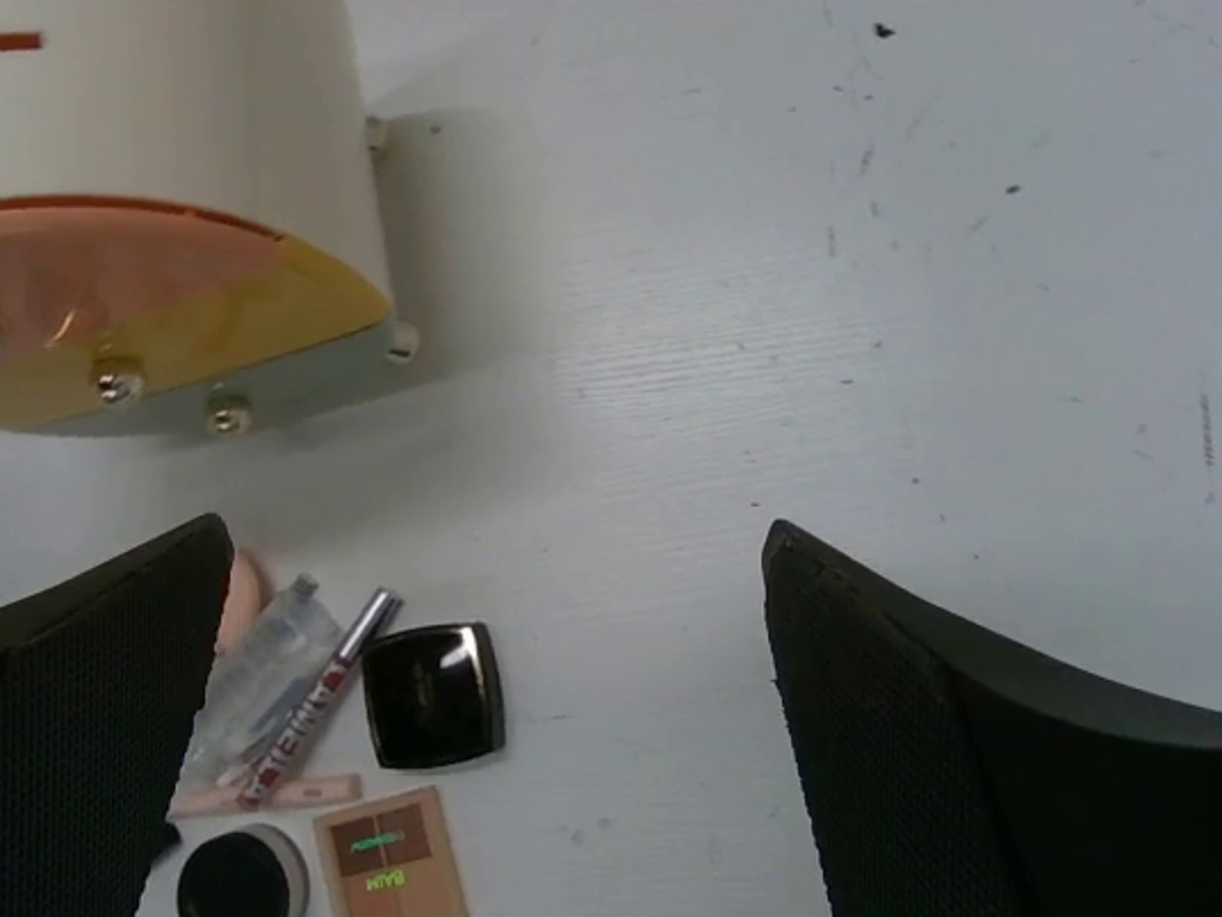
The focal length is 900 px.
* **the square compact width, estimated:** 7.0 centimetres.
* **depth reading for the square compact:** 43.7 centimetres.
